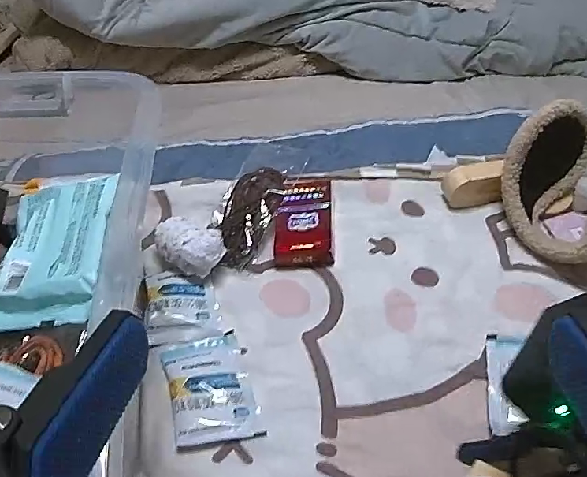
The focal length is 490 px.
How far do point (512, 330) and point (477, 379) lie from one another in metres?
0.062

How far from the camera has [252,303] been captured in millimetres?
436

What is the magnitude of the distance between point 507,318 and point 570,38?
591 mm

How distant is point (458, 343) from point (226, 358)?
192 mm

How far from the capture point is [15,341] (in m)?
0.253

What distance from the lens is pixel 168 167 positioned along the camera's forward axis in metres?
0.562

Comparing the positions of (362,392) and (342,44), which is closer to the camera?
(362,392)

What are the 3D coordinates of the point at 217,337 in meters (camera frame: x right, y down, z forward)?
(-0.065, 0.085, 0.405)

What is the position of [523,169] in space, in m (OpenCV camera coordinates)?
(0.232, -0.066, 0.447)

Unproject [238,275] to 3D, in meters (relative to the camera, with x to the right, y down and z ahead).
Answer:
(-0.053, 0.036, 0.459)

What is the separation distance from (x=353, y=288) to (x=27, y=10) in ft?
2.647

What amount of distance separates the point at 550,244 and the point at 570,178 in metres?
0.097

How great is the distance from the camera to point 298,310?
42.7 cm

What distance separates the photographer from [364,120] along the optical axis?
64.7 centimetres

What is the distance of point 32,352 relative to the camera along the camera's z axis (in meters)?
0.246

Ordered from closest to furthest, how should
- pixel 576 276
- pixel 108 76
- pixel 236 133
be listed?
pixel 108 76 < pixel 576 276 < pixel 236 133

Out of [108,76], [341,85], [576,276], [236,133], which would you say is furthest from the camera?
[341,85]

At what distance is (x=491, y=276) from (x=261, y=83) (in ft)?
1.592

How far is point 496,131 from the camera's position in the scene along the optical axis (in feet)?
1.919

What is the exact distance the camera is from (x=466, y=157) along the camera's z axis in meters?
0.542

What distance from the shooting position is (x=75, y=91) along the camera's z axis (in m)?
0.363
